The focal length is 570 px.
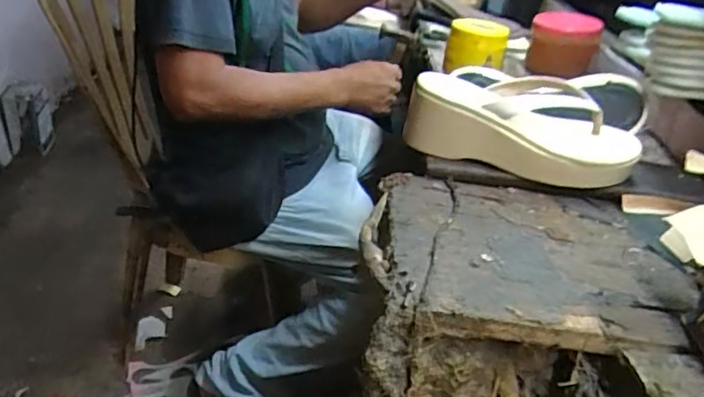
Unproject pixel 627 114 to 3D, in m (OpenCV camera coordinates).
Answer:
(0.337, -0.103, 0.697)

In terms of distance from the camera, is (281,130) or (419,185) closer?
(419,185)

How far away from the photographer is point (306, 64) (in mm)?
1021

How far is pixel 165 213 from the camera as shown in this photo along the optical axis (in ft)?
3.037

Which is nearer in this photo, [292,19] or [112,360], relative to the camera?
[292,19]

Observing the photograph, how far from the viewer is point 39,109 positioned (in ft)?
6.561

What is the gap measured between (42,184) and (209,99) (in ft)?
4.516

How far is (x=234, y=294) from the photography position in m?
1.480

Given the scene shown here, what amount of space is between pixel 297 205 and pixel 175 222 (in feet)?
0.662

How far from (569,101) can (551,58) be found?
1.422 feet

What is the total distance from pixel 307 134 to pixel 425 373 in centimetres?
64.2

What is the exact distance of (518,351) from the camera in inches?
18.46

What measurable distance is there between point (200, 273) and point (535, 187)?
1.162 m

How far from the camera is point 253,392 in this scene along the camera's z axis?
40.50 inches

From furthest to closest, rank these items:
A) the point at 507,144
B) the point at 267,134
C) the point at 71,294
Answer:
the point at 71,294 → the point at 267,134 → the point at 507,144

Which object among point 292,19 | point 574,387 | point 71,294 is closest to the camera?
point 574,387

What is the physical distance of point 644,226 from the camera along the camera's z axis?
590 millimetres

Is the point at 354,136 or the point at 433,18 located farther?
the point at 433,18

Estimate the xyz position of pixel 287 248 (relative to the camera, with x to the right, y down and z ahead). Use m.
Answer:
(-0.112, 0.086, 0.983)

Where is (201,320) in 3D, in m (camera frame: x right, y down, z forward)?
(-0.366, 0.297, 1.388)

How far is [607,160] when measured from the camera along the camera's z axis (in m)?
0.630

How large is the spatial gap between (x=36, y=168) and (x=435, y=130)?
5.757 ft

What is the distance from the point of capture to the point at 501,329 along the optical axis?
428mm
